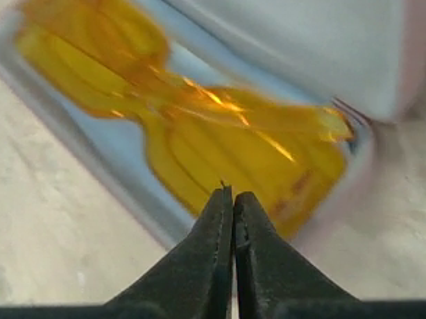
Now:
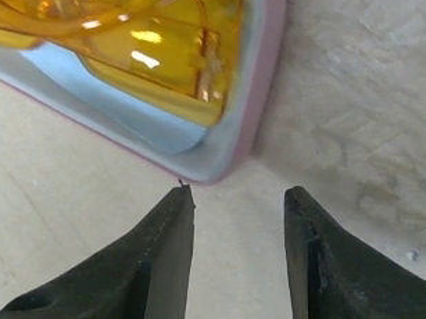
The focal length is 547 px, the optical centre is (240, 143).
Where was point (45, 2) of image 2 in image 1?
moved
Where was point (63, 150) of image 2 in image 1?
hidden
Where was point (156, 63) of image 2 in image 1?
moved
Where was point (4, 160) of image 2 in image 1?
[129, 245]
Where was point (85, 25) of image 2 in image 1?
moved
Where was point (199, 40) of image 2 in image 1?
moved
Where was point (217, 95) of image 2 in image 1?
moved
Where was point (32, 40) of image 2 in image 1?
moved
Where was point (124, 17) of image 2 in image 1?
moved
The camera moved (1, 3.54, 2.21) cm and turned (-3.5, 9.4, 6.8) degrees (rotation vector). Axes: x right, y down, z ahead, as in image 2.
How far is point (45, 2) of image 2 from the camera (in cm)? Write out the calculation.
Match in image 1: it moved, so can't triangulate
Depth by eye ≈ 17.7 cm
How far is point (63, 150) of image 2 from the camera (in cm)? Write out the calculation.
Match in image 1: hidden, so can't triangulate
Depth by eye ≈ 21.4 cm
